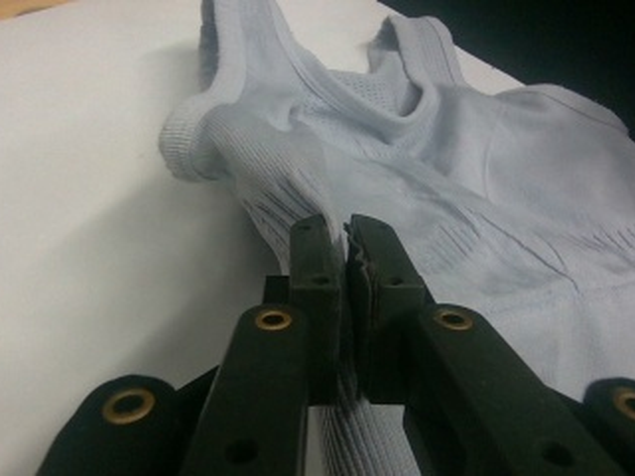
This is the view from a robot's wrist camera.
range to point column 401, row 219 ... 22.2cm
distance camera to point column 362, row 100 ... 26.0cm
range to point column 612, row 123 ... 28.8cm
